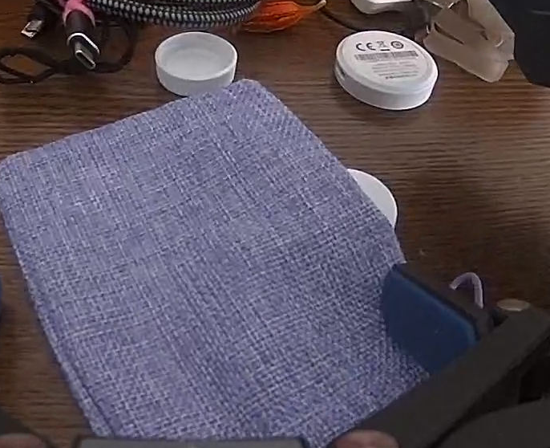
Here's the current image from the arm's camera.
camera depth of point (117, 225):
167 millimetres
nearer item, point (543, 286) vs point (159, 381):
point (159, 381)
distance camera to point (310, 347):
147 millimetres
